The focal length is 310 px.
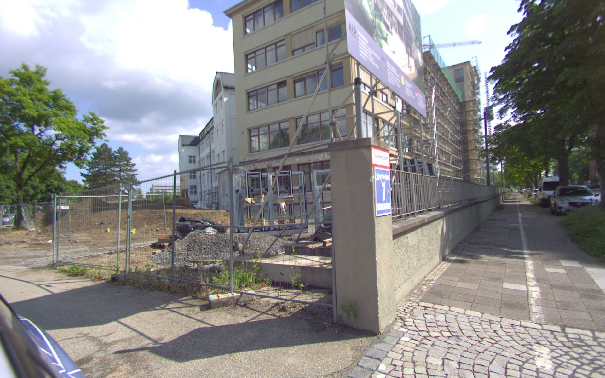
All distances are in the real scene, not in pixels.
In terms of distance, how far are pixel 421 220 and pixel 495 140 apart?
21705 millimetres

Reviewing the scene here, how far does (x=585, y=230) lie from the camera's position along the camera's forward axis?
27.6 ft

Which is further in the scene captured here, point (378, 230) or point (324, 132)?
point (324, 132)

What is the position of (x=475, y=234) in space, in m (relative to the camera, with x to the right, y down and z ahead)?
(5.76, 1.46, 10.20)

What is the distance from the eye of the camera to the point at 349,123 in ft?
84.0

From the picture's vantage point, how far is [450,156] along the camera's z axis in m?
56.9

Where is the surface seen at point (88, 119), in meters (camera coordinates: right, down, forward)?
(-16.05, -5.06, 24.08)

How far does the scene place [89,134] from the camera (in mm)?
24069

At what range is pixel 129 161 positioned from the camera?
79.3 m

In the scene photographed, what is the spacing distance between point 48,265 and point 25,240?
38.4 feet

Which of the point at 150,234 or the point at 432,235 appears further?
the point at 150,234

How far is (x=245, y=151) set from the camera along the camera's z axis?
32088mm

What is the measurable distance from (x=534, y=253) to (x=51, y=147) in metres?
27.8

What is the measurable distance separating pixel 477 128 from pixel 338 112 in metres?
71.0

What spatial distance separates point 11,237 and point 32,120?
29.6 ft

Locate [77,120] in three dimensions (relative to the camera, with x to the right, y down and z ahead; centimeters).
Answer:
(-1678, -501, 2394)

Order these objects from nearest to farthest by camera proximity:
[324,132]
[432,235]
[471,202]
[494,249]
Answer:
[432,235], [494,249], [471,202], [324,132]

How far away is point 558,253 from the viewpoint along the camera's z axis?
22.4ft

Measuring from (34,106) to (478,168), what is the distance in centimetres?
7032

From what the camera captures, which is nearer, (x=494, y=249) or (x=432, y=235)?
(x=432, y=235)

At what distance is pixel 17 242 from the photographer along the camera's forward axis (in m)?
16.8

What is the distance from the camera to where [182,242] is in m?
9.90

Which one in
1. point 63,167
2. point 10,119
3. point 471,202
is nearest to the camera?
point 471,202
